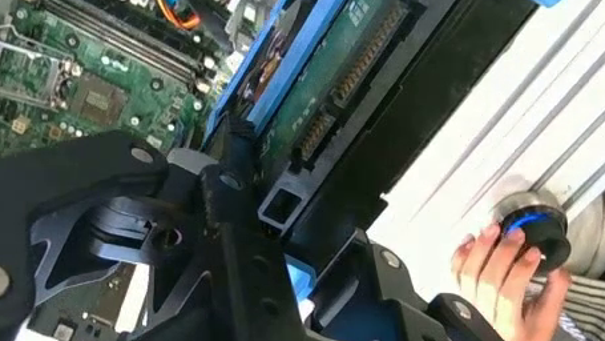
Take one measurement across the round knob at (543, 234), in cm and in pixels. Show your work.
Actual size ≈ 7.4 cm
Edges: (509, 196), (566, 259)
Size in the image = √((566 - 509)² + (259 - 196)²) = 85 px
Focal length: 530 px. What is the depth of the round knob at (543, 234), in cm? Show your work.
Distance from the camera = focal length × actual size / size in the image = 530 × 7.4 / 85 = 46.1 cm
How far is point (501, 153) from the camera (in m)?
0.479
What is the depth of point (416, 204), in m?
0.513
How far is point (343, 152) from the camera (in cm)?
12.0
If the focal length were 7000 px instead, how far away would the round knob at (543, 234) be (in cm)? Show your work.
Distance from the camera = focal length × actual size / size in the image = 7000 × 7.4 / 85 = 609.4 cm
